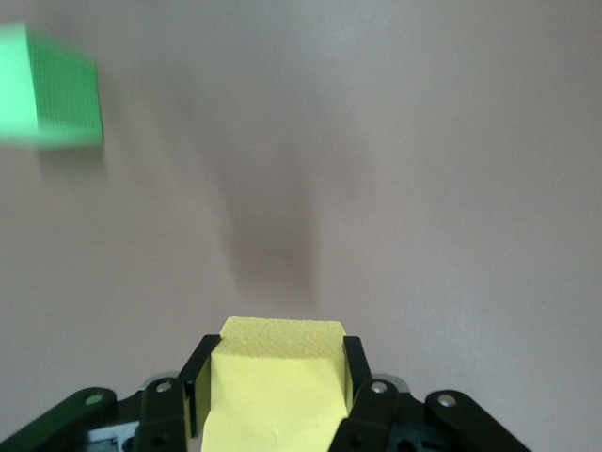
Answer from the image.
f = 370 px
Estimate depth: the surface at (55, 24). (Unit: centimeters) 29.0 cm
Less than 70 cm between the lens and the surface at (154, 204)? yes
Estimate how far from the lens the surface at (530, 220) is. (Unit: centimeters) 25.4 cm
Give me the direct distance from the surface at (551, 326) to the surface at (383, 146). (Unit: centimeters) 17.9 cm
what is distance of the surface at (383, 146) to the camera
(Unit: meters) 0.263 m
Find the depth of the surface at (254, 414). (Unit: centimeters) 13.4 cm
